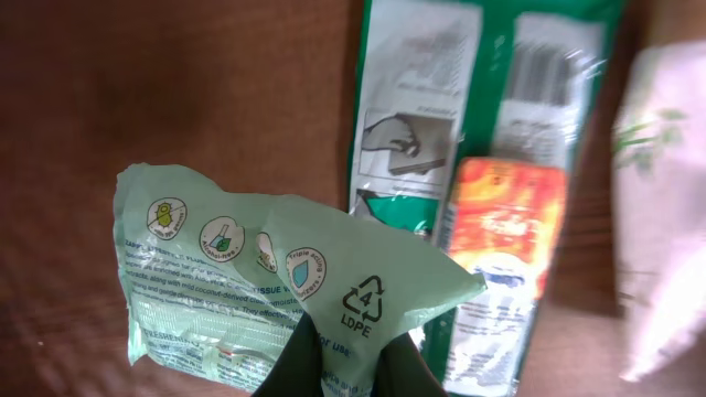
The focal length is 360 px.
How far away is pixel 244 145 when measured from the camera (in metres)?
0.24

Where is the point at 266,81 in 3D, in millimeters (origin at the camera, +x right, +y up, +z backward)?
(-57, 76, -230)

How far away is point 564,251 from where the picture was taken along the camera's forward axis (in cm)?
23.3

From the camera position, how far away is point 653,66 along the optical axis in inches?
7.23

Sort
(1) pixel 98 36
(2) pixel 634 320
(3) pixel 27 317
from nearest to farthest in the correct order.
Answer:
1. (2) pixel 634 320
2. (1) pixel 98 36
3. (3) pixel 27 317

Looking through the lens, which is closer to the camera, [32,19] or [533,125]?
[533,125]

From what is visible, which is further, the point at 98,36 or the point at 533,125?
the point at 98,36

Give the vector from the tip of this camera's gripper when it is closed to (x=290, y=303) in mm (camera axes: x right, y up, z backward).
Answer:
(-17, 4, -5)

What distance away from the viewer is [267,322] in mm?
104

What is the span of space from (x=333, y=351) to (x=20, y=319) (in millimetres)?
331

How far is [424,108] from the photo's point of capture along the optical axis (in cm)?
20.7

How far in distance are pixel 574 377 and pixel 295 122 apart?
26.1 cm

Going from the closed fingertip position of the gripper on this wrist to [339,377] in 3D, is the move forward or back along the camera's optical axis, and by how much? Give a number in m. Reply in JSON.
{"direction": "back", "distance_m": 0.020}

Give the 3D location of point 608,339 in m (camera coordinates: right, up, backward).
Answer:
(0.173, -0.095, -0.242)

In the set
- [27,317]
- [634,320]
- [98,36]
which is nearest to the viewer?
[634,320]

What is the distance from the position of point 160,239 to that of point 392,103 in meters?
0.15

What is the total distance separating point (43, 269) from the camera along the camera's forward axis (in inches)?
10.51

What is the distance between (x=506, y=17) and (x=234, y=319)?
203 millimetres

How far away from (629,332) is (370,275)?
0.682ft

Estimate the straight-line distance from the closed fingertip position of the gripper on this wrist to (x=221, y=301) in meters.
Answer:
0.04

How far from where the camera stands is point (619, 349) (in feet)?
0.79

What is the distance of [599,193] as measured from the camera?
0.23 m

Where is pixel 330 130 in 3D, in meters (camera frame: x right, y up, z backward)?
(-0.016, 0.044, -0.232)

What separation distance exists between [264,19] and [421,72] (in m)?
0.10

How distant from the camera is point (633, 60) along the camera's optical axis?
0.21m

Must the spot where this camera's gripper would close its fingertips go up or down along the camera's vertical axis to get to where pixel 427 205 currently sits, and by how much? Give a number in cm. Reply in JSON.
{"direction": "up", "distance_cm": 3.0}

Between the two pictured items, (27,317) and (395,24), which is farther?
(27,317)
